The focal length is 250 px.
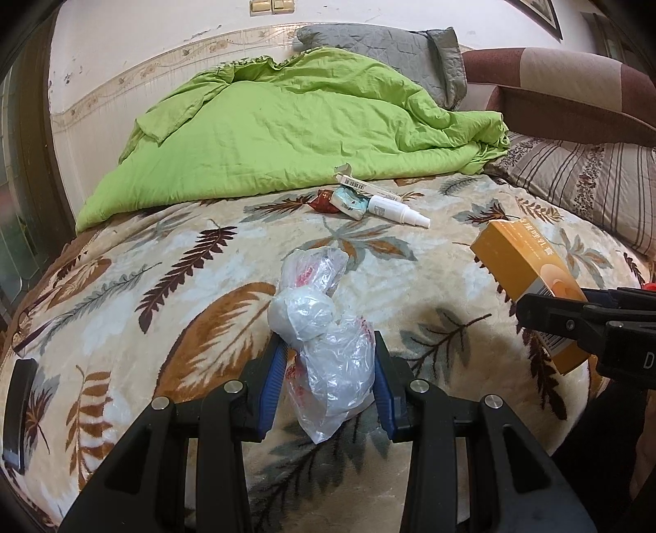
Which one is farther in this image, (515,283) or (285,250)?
(285,250)

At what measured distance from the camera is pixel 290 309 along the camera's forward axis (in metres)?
0.096

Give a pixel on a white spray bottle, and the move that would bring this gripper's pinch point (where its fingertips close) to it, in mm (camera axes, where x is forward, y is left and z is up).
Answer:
(395, 209), offset (223, -102, 129)

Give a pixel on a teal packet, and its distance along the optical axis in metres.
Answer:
[349, 201], 0.365 metres

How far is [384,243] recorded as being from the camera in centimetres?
31.3

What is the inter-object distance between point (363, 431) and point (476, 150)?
0.757 metres

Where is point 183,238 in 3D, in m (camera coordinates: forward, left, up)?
(0.335, 0.217, 0.053)

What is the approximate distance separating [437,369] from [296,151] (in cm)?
54.9

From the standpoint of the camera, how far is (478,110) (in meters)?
0.690

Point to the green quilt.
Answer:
(295, 135)

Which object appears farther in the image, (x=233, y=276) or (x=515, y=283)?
(x=233, y=276)

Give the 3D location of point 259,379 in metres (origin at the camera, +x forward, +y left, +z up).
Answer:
(0.083, 0.024, -0.038)

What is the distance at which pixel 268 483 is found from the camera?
10.5 centimetres

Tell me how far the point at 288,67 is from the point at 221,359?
2.995 ft

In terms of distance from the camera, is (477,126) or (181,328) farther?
(477,126)

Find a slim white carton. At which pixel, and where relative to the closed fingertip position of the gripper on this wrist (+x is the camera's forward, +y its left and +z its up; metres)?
(363, 185), offset (0.256, -0.059, 0.176)

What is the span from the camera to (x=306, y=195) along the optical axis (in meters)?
0.493

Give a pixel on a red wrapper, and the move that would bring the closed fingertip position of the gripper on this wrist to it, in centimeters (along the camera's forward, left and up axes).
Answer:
(323, 201), offset (25.7, 0.5, 14.8)

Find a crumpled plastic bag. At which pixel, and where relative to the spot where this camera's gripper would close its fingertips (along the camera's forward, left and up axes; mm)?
(323, 328), offset (-30, 1, 13)

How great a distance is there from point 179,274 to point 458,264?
0.328 m

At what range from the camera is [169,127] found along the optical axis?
47.8cm

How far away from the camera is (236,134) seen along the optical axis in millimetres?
515

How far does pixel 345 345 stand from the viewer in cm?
9.8
